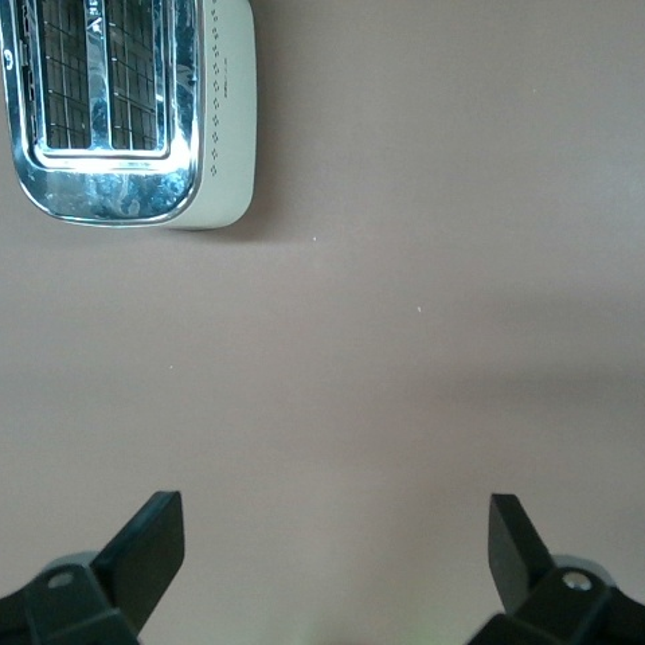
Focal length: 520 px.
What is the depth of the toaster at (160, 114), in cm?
44.2
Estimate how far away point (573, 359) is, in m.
0.580
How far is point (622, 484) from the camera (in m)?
0.601
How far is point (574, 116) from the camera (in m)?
0.537
